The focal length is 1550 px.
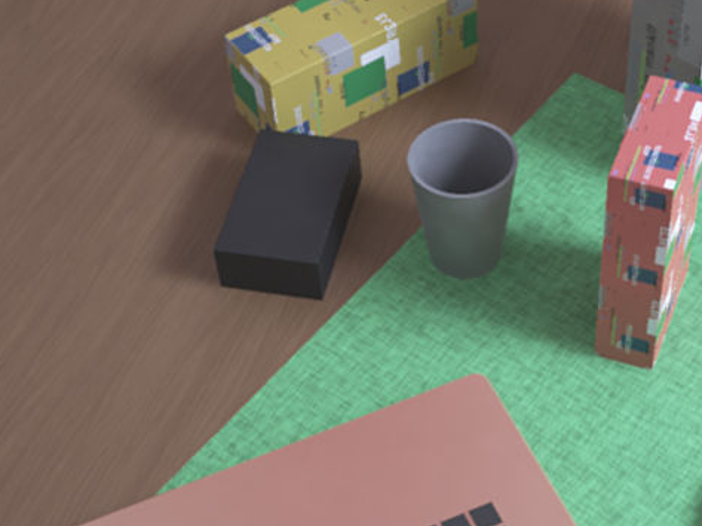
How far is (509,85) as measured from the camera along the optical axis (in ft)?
4.030

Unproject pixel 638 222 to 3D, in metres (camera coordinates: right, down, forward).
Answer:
(0.174, -0.025, 0.934)

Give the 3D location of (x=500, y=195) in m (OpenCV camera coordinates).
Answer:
(0.100, -0.045, 1.033)

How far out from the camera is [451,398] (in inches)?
40.07

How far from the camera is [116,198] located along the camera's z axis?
1.178 meters

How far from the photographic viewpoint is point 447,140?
1076 mm

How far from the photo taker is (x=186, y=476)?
1008 millimetres

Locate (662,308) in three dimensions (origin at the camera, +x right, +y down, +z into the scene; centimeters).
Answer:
(20.1, 2.9, 100.0)

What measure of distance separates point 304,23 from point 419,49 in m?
0.093

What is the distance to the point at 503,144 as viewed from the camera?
41.73 inches

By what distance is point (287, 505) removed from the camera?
0.973 metres

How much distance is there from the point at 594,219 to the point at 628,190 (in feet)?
0.691

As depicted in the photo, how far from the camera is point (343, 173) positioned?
112.0 cm

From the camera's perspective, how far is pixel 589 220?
1.128m
